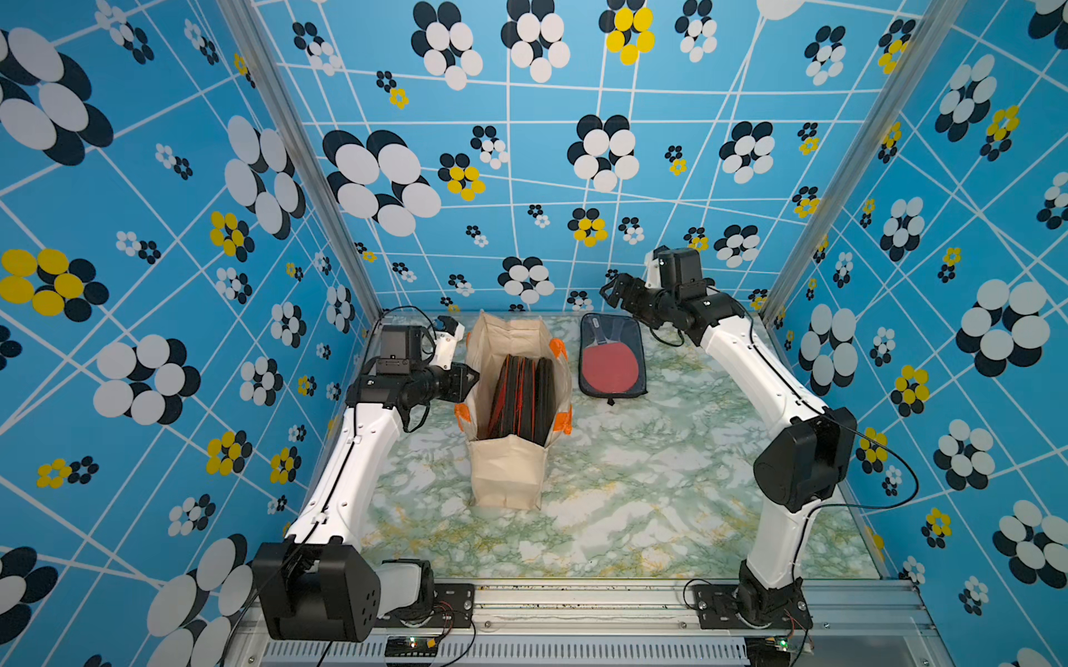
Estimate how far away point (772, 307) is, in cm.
121.1
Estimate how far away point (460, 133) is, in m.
0.878
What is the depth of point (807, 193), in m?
0.966
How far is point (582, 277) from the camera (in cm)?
116.9
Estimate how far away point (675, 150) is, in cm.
90.0
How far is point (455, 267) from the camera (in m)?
1.149
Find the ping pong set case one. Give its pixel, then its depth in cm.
(611, 366), 108.0 cm
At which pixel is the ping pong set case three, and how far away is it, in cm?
(525, 367), 90.1 cm
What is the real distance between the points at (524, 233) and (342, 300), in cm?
51.9
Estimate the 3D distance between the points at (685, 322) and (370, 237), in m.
0.838
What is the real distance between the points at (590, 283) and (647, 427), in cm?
44.8
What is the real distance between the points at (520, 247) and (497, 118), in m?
0.326
